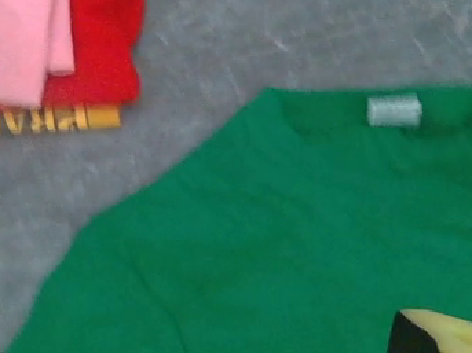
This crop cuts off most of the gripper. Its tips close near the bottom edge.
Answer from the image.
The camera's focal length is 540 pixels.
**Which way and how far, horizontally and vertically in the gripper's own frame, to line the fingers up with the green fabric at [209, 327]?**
right 1.7 cm, down 16.5 cm

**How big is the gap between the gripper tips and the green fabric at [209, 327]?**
23.7 cm

